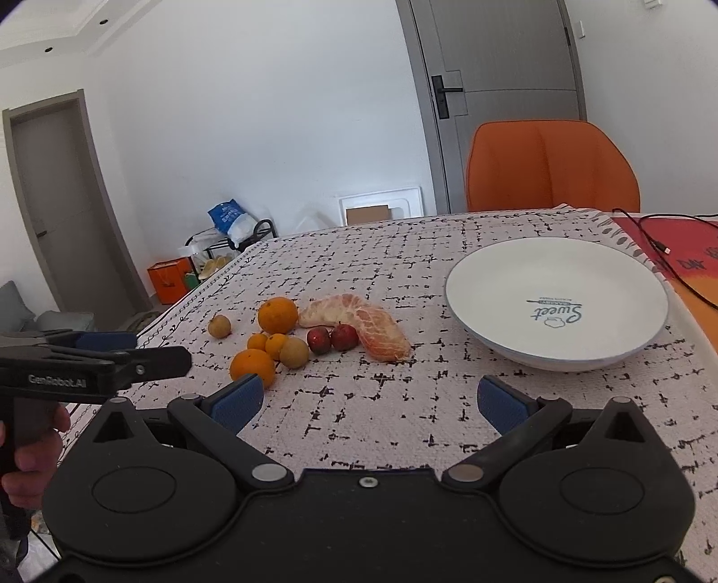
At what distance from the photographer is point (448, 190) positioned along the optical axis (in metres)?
1.687

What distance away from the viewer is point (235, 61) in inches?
59.64

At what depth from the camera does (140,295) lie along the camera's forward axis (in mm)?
2374

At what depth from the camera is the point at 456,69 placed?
1351 millimetres

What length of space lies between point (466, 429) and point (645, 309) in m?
0.187

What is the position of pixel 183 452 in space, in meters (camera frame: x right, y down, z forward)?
(-0.039, 0.033, 0.056)

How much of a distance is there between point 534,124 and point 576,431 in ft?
2.981

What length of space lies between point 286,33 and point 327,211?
111.5cm

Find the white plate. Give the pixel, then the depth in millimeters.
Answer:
(484,278), 319 millimeters

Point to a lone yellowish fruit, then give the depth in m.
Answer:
(220, 326), 0.355 m

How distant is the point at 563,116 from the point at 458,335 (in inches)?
66.53

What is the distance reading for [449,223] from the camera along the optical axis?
538mm

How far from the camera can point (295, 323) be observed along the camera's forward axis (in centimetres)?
34.5

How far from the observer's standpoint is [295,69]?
59.37 inches

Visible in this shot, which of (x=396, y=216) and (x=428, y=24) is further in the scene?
(x=396, y=216)

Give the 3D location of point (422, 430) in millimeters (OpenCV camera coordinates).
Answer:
(35, 88, 206)

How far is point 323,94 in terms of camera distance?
5.133 ft

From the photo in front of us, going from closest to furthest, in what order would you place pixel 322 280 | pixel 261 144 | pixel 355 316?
pixel 355 316 < pixel 322 280 < pixel 261 144

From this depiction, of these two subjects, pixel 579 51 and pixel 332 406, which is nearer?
pixel 332 406
